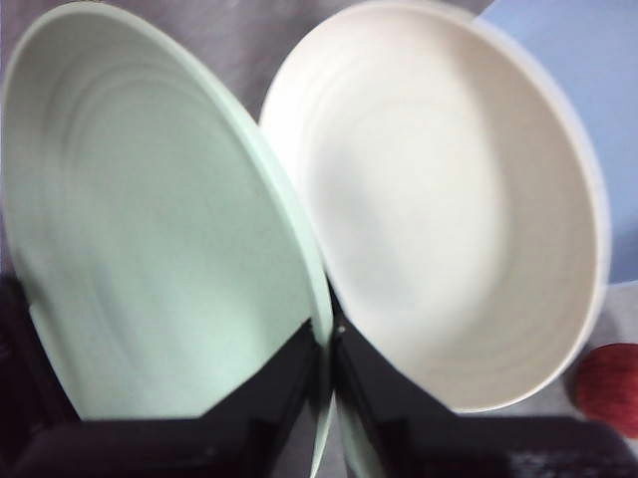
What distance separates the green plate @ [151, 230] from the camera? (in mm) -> About 180 mm from the camera.
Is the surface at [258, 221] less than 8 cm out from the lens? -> No.
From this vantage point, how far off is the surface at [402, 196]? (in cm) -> 24.4 cm, roughly.
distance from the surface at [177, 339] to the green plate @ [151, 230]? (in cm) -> My estimate is 4.8 cm.
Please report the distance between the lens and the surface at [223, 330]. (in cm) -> Maybe 17.3 cm.
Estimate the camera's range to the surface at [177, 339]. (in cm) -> About 19.2 cm from the camera.
